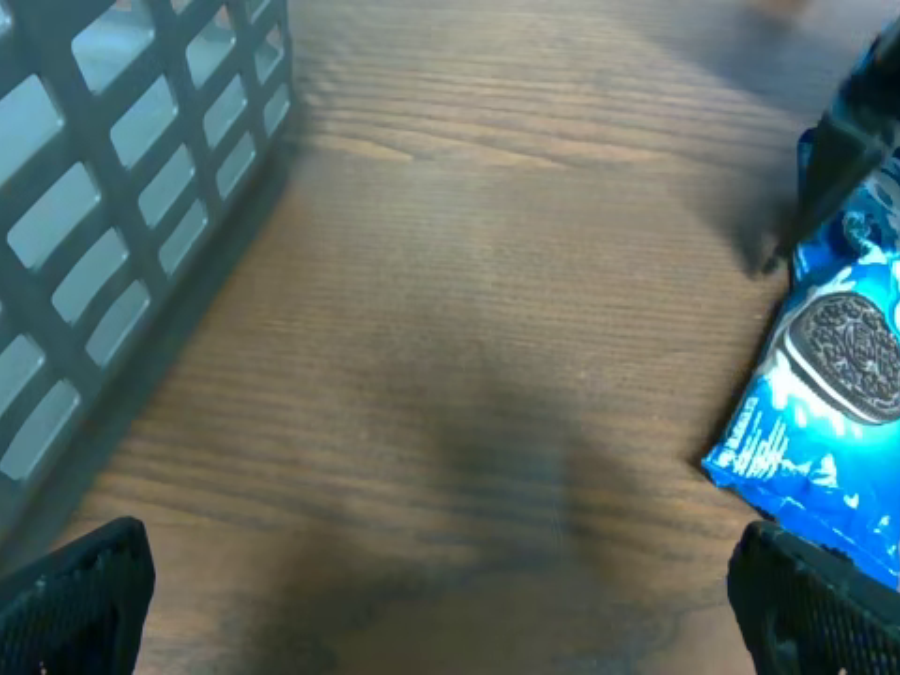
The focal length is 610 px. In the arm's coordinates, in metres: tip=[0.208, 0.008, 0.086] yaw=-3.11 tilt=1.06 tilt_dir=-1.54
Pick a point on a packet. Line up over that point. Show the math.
Packet: pixel (812, 450)
Spot straight below the gripper: (429, 649)
Error right in the image ≈ 0.118 m
Error up in the image ≈ 0.052 m
Image right, in the arm's axes = (cos(yaw), sin(yaw)) = (cos(-3.11), sin(-3.11)) = (-1.000, -0.032)
Image up, in the arm's axes = (-sin(yaw), cos(yaw)) = (0.032, -1.000)
Move = error right × image right + error up × image up = 0.118 × (-1.000, -0.032) + 0.052 × (0.032, -1.000) = (-0.116, -0.056) m
Target = tip + move = (0.208, 0.008) + (-0.116, -0.056) = (0.092, -0.048) m
Length of the move = √((-0.116)² + (-0.056)²) = 0.129 m
Lined up before moving (within 0.02 m)? 0.129 ≥ 0.02, so no
